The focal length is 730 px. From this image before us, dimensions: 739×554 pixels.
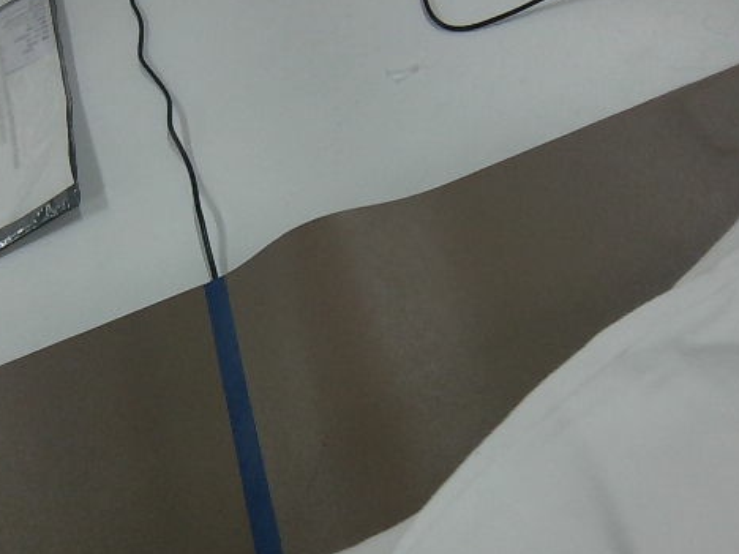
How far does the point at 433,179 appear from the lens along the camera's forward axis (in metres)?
0.439

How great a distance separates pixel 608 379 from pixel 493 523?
0.192 feet

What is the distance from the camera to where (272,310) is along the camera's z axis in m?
0.297

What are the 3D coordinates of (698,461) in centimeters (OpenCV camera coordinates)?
(9.5, 5.3, 21.5)

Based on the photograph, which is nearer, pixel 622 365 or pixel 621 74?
pixel 622 365

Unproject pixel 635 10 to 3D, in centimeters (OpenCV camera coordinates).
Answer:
(16.1, -16.2, 46.3)

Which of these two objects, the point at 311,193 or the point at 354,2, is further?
the point at 354,2

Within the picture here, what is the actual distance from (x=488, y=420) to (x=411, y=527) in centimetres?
6.7

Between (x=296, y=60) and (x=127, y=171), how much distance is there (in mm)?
142

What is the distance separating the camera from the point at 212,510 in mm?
263

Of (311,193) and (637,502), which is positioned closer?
(637,502)

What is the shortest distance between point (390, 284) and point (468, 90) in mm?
219

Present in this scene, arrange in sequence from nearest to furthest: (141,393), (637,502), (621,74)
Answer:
1. (637,502)
2. (141,393)
3. (621,74)

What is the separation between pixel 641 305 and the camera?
0.260 meters

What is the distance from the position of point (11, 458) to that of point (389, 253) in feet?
0.584

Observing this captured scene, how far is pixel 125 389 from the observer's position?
0.297m

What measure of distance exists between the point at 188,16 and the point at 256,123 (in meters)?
0.141

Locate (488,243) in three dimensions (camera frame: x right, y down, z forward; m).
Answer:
(0.046, -0.013, 0.287)

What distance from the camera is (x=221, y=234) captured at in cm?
46.1

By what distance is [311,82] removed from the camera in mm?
505

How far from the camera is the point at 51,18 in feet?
2.024

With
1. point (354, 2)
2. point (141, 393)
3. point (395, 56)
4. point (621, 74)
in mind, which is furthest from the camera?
point (354, 2)

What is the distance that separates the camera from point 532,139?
0.435m
